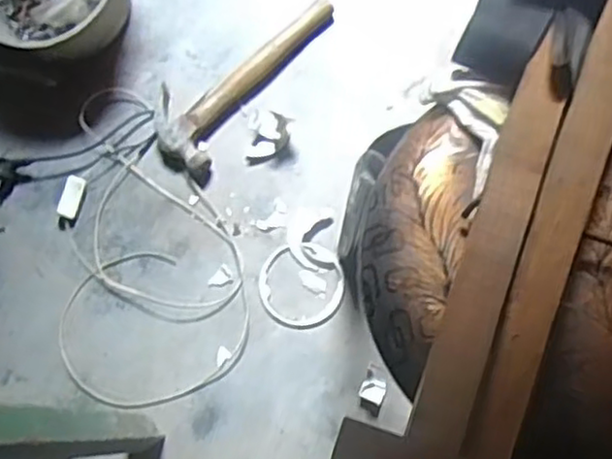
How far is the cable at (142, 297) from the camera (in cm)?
97.9
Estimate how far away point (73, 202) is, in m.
0.996
